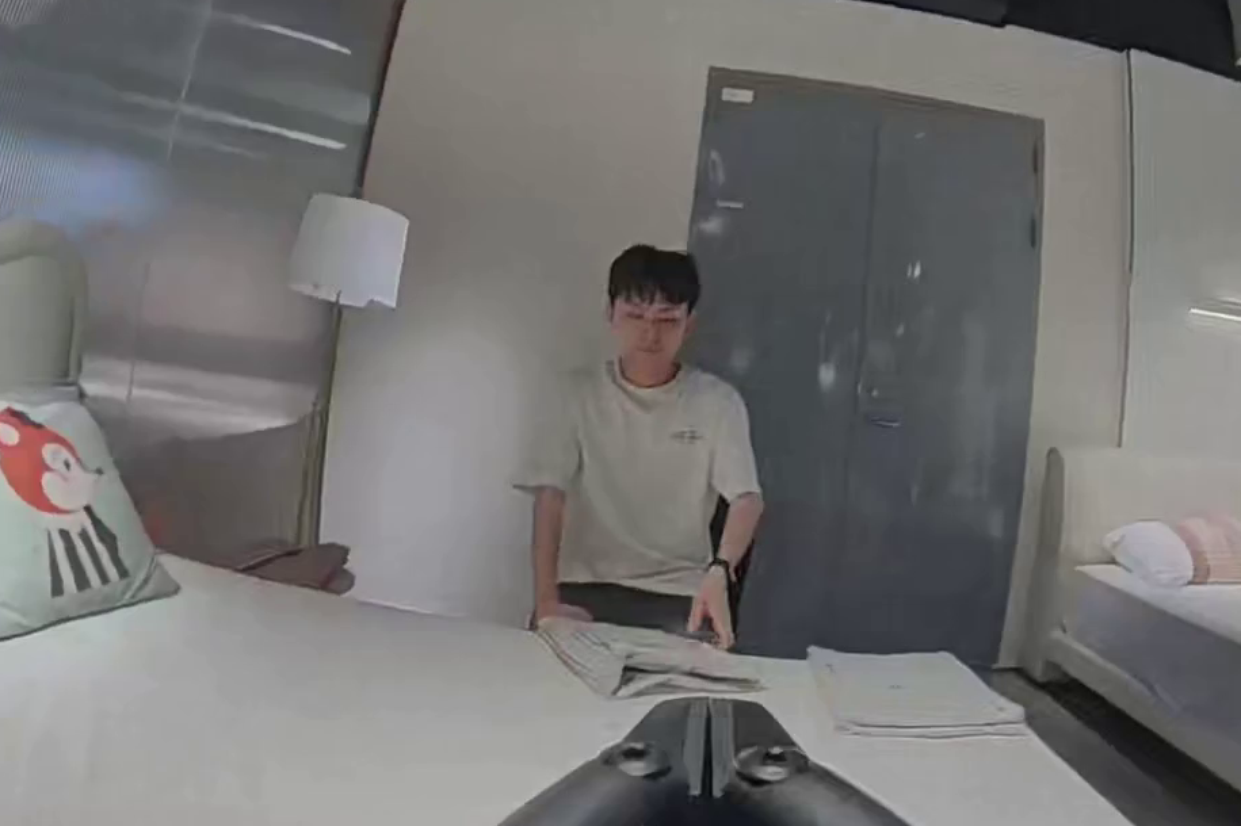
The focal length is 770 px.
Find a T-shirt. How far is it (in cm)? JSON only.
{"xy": [644, 461], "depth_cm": 162.1}
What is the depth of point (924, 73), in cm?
300.7
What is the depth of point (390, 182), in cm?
284.5
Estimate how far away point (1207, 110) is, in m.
3.05
